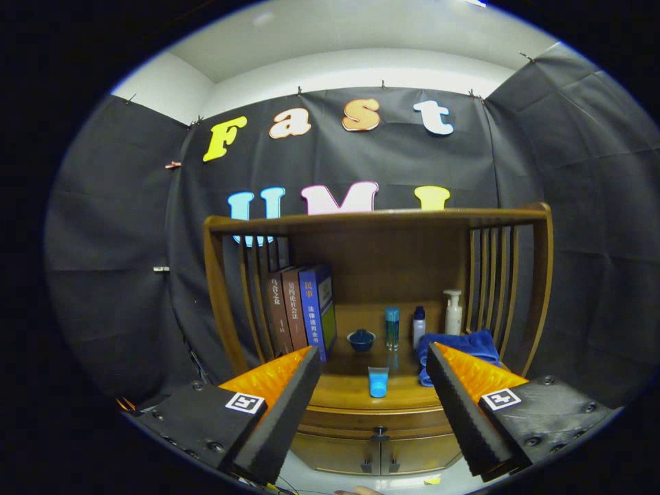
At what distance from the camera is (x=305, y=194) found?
111.7 cm

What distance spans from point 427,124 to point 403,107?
0.710ft

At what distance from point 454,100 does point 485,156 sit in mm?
618

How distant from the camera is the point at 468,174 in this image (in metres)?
0.987

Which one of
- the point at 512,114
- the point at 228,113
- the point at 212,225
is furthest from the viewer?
the point at 228,113

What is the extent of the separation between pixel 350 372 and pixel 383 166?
1.051 metres

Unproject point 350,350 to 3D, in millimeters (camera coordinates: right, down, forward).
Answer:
(46, 322, 553)

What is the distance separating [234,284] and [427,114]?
5.176ft

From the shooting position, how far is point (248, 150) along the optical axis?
3.863ft

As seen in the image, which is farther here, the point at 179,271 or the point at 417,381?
the point at 179,271

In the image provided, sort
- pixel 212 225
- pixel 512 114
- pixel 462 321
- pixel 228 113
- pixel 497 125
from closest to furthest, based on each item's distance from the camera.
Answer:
pixel 212 225 < pixel 462 321 < pixel 512 114 < pixel 497 125 < pixel 228 113

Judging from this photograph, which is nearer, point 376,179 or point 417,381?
point 417,381

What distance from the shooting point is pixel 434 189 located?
101.2cm

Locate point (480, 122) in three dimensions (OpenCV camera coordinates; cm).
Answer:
(91.5, -97.3, 100.7)

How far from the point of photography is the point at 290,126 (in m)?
1.174

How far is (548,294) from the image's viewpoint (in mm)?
219

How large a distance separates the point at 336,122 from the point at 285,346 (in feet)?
4.266

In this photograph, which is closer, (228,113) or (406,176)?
(406,176)

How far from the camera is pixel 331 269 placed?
0.660 meters

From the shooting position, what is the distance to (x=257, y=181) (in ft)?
3.796

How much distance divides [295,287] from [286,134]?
43.76 inches

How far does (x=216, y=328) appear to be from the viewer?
43.95 inches

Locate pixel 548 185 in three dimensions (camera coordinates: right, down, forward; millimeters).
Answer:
(999, -365, 644)
